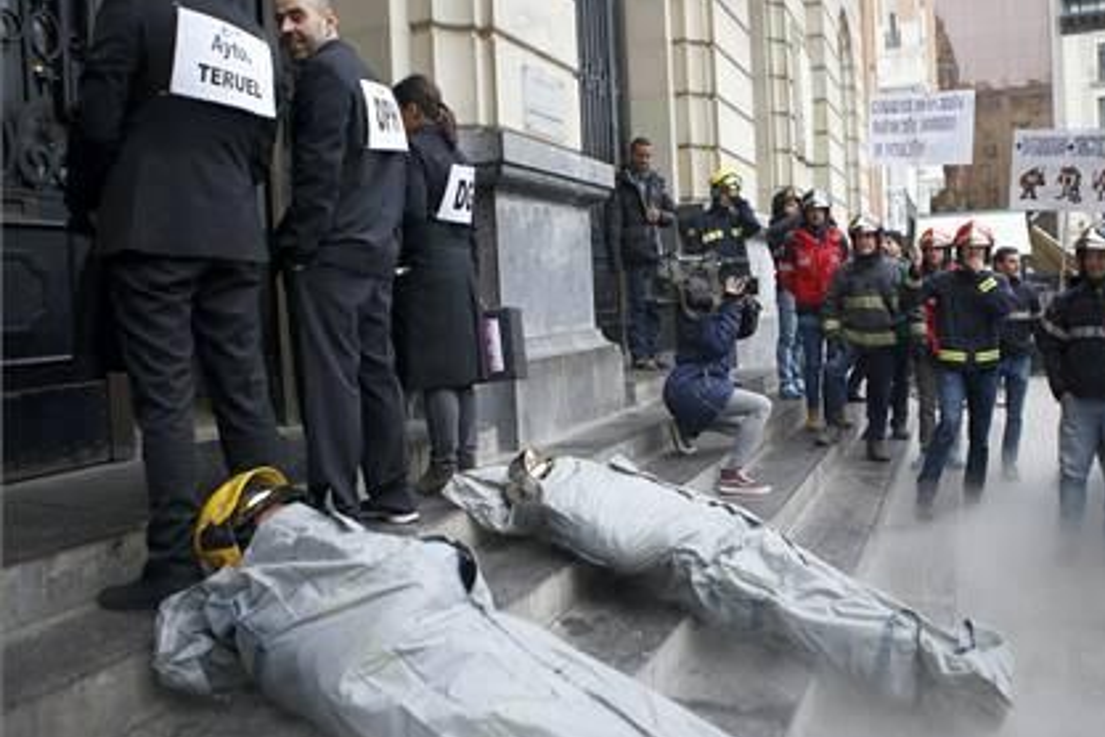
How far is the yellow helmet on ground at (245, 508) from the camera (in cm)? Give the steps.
Endpoints: (286, 474), (200, 562)
Real size ≈ 34.4 cm
Size in the image = √((286 - 200)² + (562 - 474)²) = 123 px
Focal length ≈ 1060 px
Depth = focal length × real size / size in the image = 1060 × 34.4 / 123 = 296.5 cm
